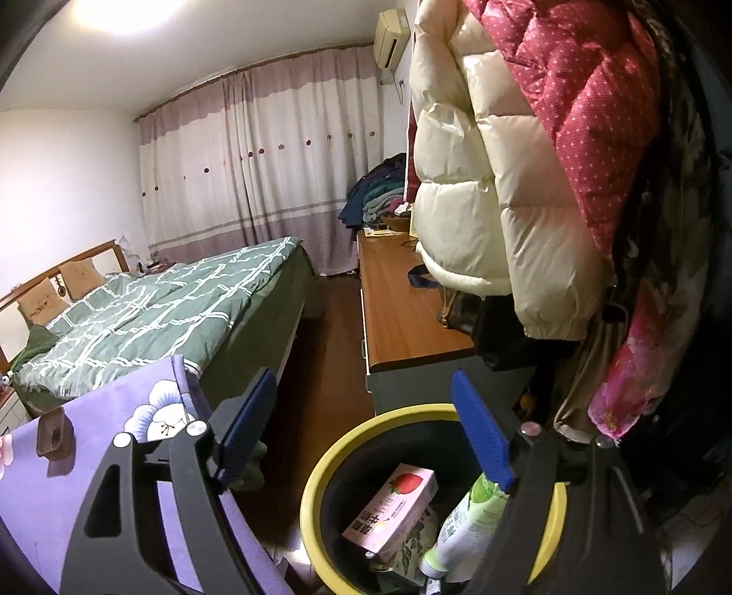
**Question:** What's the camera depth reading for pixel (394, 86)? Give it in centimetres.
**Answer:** 230

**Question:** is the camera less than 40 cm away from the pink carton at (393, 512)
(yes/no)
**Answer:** yes

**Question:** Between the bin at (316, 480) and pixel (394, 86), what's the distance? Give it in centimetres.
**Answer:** 319

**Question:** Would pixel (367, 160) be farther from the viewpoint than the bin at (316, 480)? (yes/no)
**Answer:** yes

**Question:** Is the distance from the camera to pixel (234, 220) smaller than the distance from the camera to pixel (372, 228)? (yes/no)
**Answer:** no

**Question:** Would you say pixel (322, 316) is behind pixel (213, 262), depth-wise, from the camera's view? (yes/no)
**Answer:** yes

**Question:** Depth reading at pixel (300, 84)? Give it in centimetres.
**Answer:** 221

